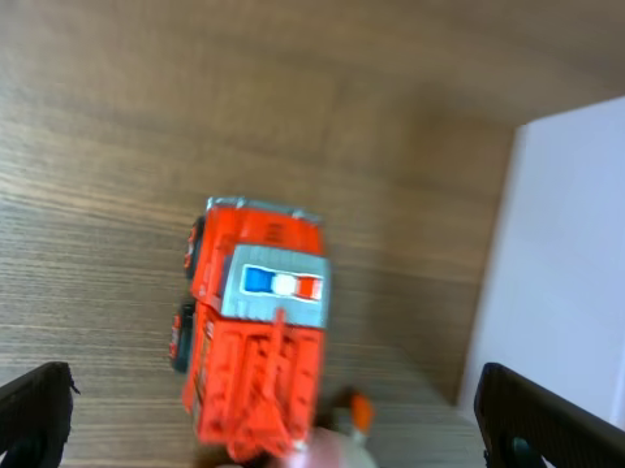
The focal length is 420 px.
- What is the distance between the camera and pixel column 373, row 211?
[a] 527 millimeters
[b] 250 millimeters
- [b]
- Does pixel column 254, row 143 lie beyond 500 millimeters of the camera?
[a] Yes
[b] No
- [b]
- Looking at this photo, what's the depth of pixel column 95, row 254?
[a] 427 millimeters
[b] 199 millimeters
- [b]
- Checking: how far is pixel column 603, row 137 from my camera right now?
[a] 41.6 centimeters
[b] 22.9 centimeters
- [b]
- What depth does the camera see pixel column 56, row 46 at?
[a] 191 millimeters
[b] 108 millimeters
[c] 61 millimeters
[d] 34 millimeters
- [a]
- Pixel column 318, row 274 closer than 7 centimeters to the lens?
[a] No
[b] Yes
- [a]
